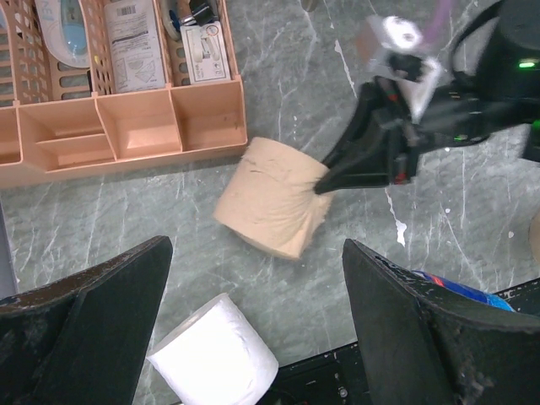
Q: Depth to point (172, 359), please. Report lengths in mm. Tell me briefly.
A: It's about 326 mm away.
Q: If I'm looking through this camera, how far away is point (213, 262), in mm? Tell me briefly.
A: I'd say 438 mm.
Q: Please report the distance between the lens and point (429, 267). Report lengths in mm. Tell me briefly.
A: It's about 472 mm away.
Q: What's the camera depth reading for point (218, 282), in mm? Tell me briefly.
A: The camera is 435 mm from point (218, 282).
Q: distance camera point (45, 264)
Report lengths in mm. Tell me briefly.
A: The depth is 412 mm.
